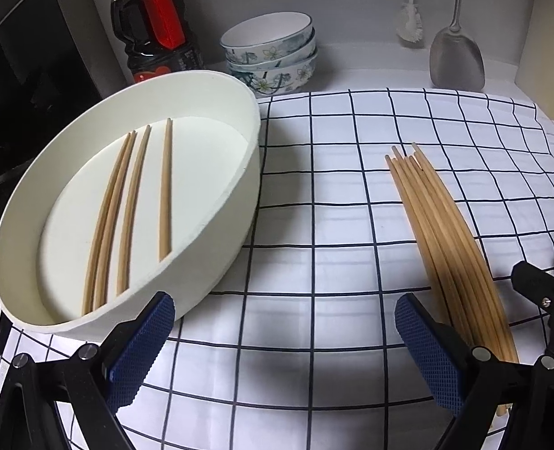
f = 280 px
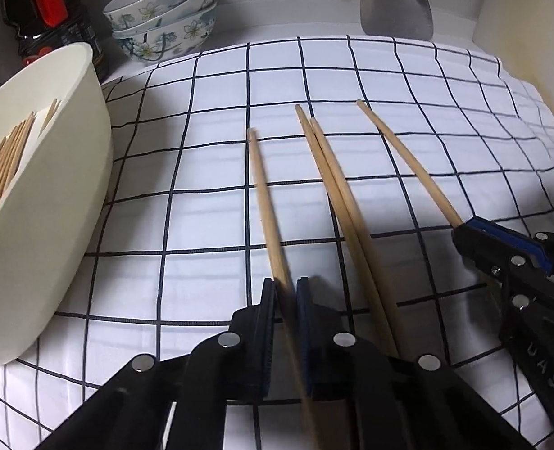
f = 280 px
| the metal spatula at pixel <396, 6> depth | 205 mm |
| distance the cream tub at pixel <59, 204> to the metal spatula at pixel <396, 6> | 336 mm |
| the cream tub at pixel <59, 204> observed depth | 103 mm |
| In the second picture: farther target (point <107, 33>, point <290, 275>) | point <107, 33> |
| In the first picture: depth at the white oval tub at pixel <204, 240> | 137 mm |
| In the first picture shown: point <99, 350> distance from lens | 67 mm |
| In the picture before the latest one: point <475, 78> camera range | 269 mm |
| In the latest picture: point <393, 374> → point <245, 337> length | 48 mm |
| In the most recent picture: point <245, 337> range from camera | 84 mm |
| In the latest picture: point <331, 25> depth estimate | 292 mm |
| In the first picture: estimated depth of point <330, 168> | 251 mm |
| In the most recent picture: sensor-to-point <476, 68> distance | 205 mm |
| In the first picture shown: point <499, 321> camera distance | 141 mm |
